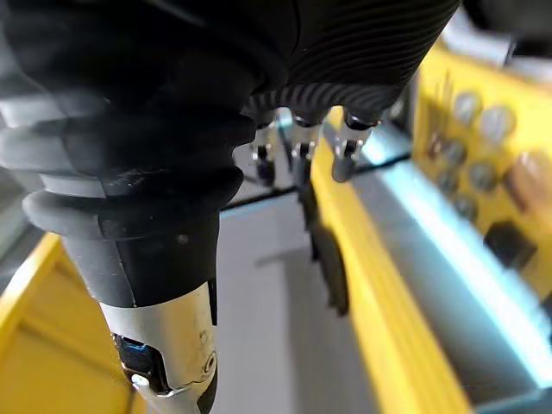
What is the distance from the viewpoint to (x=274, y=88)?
2.36 inches

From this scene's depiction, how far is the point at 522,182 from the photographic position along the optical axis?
636mm

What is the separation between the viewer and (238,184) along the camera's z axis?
61mm

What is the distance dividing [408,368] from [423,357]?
2.0cm

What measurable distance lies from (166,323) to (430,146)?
1.167m

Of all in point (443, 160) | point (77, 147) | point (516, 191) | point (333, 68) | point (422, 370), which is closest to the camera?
point (77, 147)

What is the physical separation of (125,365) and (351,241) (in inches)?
14.92

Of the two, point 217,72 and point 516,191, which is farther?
point 516,191

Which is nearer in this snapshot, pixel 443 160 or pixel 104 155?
pixel 104 155

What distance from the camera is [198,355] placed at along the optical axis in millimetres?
68

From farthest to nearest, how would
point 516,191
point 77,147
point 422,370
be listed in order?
point 516,191 → point 422,370 → point 77,147

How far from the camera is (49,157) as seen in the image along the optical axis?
43 mm

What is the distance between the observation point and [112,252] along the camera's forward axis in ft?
0.169

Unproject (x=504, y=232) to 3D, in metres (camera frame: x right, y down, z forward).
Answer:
(0.676, 0.042, 0.741)

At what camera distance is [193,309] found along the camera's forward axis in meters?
0.062

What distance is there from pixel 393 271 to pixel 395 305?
49 millimetres

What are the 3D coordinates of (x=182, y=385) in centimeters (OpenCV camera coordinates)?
(-2.4, 4.6, 7.2)

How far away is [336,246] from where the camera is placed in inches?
20.18

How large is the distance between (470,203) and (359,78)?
1011 millimetres

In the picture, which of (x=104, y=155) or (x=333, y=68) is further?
(x=333, y=68)

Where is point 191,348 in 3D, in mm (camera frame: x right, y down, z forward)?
(-19, 33, 66)

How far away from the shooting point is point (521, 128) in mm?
610

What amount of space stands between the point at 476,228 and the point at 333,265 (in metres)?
0.662
